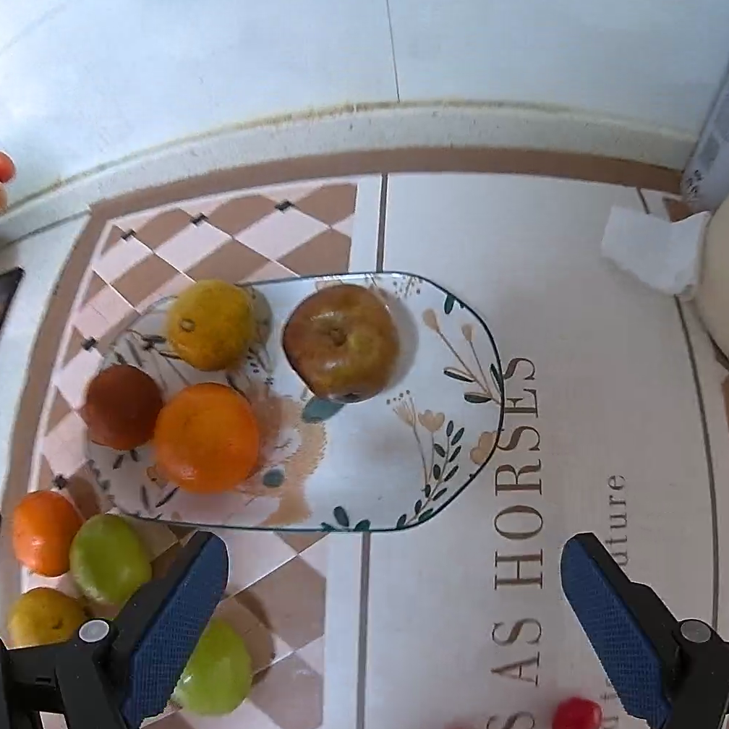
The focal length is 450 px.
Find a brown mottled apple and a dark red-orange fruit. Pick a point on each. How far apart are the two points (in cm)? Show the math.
Brown mottled apple: pixel (340, 343), depth ≈ 21.7 cm
Dark red-orange fruit: pixel (122, 406), depth ≈ 22.9 cm
Offset across the image ≈ 13.7 cm
Depth offset = 22.9 - 21.7 = 1.2 cm
Total distance = √(offset across the image² + depth offset²) = √(13.7² + 1.2²) = 13.8 cm
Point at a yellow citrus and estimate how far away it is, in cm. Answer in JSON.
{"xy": [210, 325], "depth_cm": 23.4}
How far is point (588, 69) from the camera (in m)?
0.248
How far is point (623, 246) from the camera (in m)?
0.282
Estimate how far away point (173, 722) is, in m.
0.215
